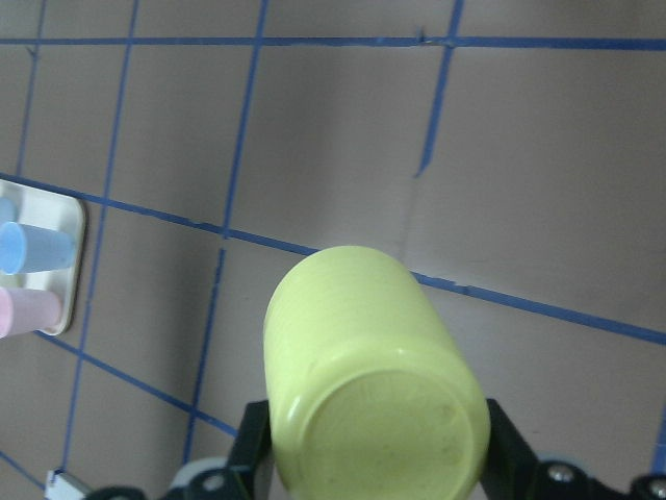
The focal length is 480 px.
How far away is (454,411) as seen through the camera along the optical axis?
12.2 cm

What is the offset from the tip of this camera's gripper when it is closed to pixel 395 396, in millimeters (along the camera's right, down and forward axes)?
(3, -21, -40)

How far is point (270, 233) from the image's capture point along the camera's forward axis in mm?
580

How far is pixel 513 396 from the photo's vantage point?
1.454ft

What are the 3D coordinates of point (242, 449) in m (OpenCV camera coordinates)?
(-0.024, 0.051, 0.124)

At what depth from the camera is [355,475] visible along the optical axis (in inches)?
4.88

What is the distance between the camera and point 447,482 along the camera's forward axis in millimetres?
127

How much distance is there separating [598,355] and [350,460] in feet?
1.20

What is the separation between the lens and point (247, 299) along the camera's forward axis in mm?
593

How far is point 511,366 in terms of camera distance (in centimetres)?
44.5

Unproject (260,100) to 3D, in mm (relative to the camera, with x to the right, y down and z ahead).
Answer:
(-91, -183, 593)

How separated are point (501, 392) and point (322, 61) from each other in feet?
1.31

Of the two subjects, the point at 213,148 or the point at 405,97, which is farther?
the point at 213,148

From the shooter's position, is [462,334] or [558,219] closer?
[558,219]

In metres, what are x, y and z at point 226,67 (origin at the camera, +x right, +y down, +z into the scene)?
(-0.139, -0.234, 0.620)

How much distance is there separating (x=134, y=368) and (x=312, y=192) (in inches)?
14.60

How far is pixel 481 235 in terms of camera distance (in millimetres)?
462

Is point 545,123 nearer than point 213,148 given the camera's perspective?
Yes

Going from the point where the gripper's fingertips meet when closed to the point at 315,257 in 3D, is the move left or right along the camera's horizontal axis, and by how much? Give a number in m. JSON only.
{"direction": "left", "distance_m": 0.019}

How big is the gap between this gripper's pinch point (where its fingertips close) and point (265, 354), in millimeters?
42

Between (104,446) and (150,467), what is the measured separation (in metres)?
0.10

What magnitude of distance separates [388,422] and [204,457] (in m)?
0.57

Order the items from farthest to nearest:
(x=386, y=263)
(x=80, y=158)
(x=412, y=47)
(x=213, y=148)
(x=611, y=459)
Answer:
(x=80, y=158) > (x=213, y=148) > (x=412, y=47) > (x=611, y=459) > (x=386, y=263)

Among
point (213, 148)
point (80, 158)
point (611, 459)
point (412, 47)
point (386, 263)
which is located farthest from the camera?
point (80, 158)

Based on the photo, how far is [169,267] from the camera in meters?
0.66

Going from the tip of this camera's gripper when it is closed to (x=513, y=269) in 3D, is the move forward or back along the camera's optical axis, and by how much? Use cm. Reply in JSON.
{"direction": "forward", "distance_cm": 28.7}

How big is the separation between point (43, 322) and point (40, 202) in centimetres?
20.3
